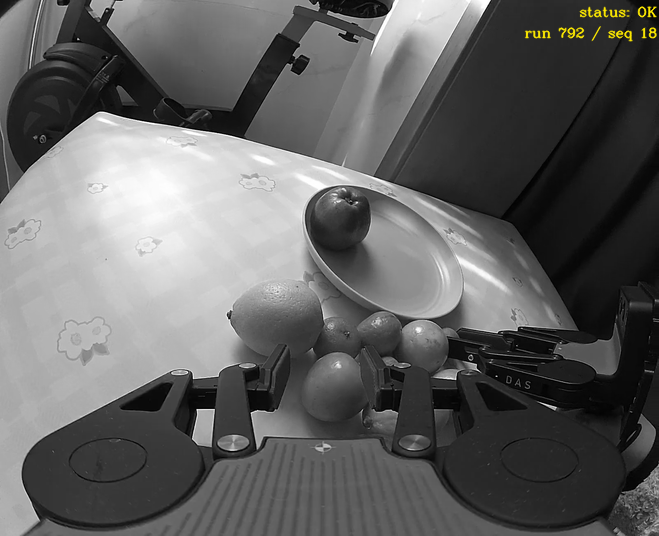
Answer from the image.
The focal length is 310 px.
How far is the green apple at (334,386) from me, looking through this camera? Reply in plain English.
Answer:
Its depth is about 18.2 cm.
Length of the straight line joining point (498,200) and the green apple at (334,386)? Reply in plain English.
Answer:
roughly 61.3 cm
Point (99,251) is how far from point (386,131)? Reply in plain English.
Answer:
My estimate is 56.9 cm.
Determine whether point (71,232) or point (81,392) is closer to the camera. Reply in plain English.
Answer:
The closer one is point (81,392).
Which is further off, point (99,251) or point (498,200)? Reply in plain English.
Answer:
Point (498,200).
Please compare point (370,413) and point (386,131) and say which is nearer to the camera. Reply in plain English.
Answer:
point (370,413)
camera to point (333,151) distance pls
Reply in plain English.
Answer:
Looks like 89.9 cm.
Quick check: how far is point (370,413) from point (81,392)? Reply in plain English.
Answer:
About 19.6 cm.
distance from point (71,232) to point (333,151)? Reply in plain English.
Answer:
~81.4 cm
